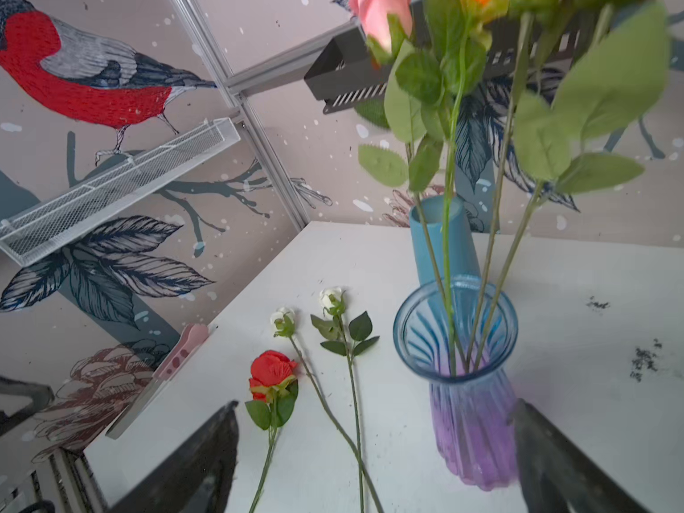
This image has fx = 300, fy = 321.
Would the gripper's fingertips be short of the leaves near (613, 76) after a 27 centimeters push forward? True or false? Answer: false
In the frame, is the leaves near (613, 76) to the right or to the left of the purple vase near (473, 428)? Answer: right
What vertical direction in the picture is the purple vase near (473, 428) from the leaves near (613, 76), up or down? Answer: down
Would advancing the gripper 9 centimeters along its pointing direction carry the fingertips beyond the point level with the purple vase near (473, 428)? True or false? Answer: false
